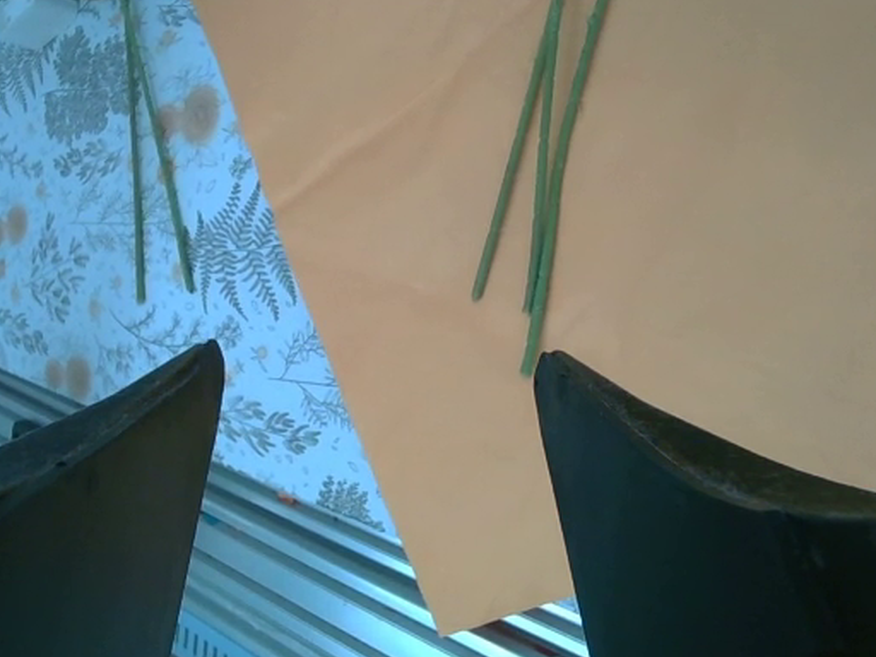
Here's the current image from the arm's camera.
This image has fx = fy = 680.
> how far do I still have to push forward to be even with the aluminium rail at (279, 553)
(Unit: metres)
0.069
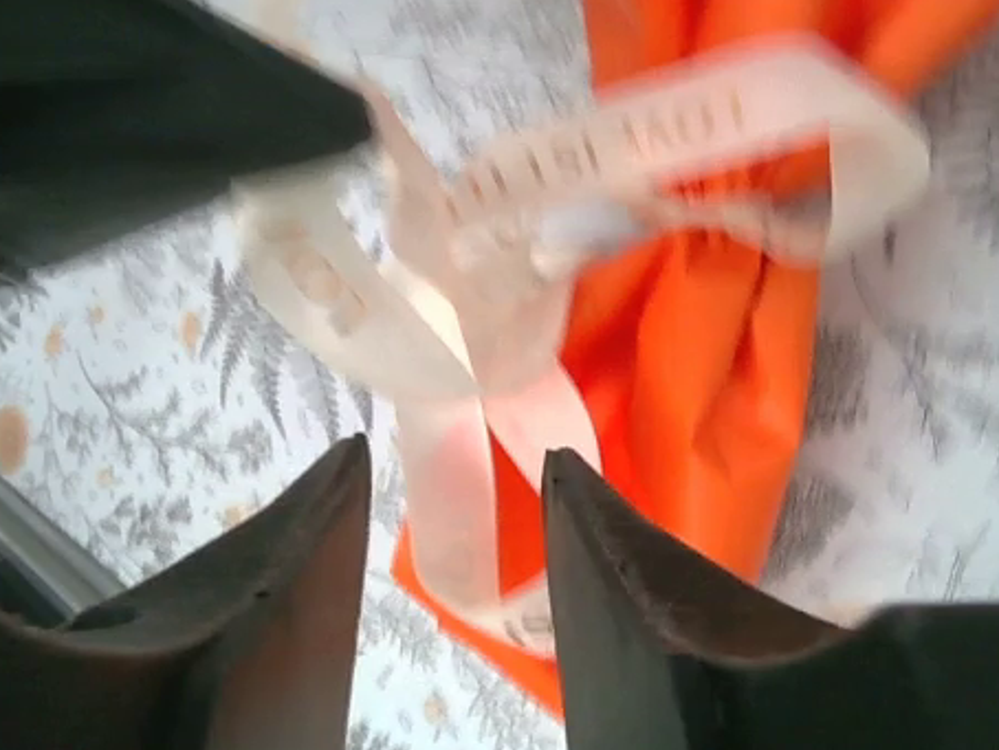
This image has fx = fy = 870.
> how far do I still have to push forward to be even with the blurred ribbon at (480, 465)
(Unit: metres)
0.042
